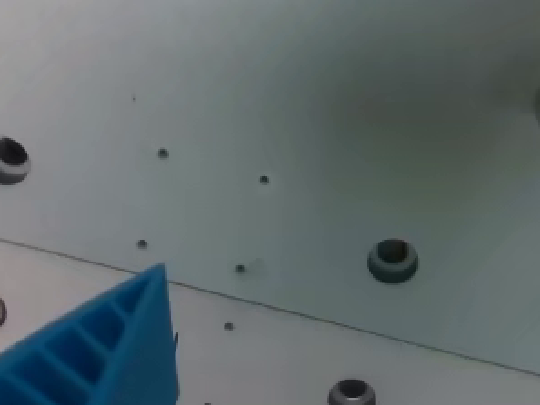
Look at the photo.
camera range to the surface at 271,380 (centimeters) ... 35
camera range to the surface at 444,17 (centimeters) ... 29
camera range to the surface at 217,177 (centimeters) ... 32
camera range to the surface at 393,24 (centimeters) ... 29
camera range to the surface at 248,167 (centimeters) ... 32
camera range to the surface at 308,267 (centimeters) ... 33
